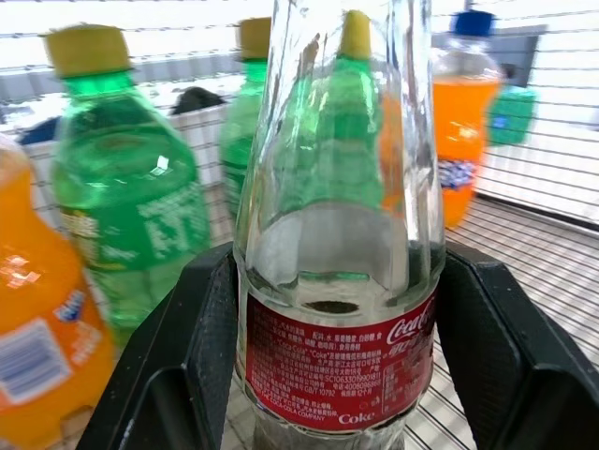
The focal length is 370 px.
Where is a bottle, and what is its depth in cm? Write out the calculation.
Position in the image: (127, 189)
Edges: (58, 201), (185, 145)
Apparent size = √((185 − 58)² + (201 − 145)²) = 139 px
True size ≈ 5.3 cm
Depth = focal length × true size / apparent size = 370 × 5.3 / 139 = 14.1 cm
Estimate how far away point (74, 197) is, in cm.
13.9
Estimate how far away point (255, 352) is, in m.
0.09
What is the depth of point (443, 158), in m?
0.27
